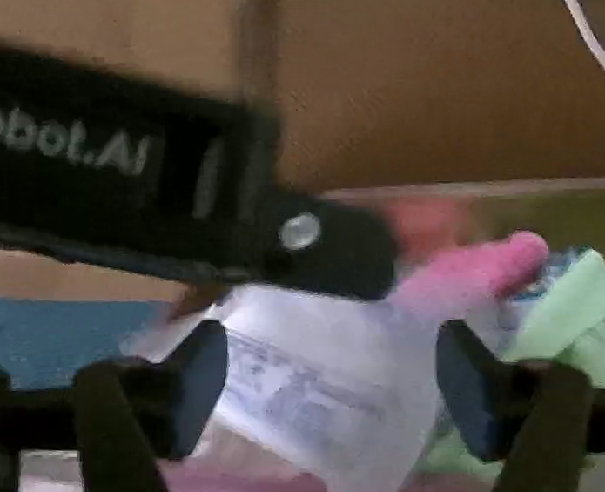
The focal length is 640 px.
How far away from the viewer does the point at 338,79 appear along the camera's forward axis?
1.428 feet

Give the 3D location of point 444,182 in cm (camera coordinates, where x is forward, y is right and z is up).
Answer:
(44.8, 10.1, 4.5)

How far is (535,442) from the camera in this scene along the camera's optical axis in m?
0.073

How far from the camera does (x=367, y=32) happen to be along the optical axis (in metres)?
0.423

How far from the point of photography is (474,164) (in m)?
0.442

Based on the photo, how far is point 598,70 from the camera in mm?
415

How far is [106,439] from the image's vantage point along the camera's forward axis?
7.5 cm

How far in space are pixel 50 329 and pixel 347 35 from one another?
299 mm

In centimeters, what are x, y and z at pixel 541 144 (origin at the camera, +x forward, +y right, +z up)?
(43.3, 17.2, 7.2)

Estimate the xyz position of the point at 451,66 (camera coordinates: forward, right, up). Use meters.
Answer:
(0.424, 0.103, 0.124)

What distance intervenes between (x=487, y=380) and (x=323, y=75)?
368 millimetres

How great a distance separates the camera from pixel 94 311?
47.2 centimetres

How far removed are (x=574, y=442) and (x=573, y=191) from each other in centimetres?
38.1

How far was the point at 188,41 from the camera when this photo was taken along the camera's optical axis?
17.88 inches

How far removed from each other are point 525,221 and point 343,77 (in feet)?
0.532

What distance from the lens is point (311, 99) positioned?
0.442m

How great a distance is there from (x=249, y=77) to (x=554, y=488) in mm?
418
